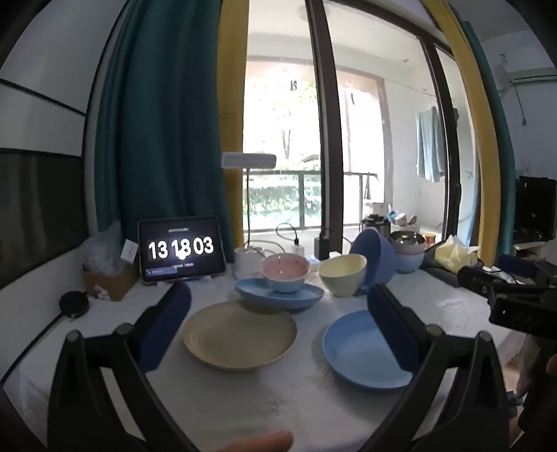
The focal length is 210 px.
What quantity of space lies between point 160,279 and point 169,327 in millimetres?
496

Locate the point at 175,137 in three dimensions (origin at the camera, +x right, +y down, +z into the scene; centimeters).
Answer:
(-30.2, -25.6, 54.4)

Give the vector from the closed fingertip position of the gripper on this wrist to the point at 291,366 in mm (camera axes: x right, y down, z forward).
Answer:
(22, 174, 132)

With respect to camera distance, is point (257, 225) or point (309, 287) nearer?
point (309, 287)

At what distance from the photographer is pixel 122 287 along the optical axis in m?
0.397

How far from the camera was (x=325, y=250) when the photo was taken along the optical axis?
639 millimetres

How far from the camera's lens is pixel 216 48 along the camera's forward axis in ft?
1.486

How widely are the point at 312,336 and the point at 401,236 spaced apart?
17.05 inches

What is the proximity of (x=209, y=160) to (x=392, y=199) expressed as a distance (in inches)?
92.85

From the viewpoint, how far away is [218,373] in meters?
0.241

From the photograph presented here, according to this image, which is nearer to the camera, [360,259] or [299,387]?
[299,387]

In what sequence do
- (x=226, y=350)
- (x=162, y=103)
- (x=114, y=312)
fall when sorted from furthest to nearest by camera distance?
1. (x=162, y=103)
2. (x=114, y=312)
3. (x=226, y=350)

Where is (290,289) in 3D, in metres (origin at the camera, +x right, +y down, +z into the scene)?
(0.030, 0.145, 0.461)

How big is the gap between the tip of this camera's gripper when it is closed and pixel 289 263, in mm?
404

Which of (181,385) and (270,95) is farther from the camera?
(270,95)

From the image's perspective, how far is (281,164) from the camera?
2169 mm

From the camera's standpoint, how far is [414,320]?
0.228ft

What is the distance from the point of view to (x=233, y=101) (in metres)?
0.546

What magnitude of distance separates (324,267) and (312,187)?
185.7cm

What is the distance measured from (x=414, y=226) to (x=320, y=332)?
53.1 centimetres

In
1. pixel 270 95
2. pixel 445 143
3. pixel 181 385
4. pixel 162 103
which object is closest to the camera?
pixel 181 385

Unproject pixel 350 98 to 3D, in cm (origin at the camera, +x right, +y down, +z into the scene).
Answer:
(84.6, -146.3, 207.1)

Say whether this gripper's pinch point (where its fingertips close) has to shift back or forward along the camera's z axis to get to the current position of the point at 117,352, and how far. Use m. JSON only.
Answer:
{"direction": "back", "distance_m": 0.081}

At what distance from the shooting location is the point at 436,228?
2.090 meters

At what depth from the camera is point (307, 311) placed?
0.412m

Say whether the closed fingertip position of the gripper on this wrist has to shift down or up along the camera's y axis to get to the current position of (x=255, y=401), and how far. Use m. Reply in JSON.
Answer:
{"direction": "down", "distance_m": 0.185}

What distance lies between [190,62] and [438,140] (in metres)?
1.924
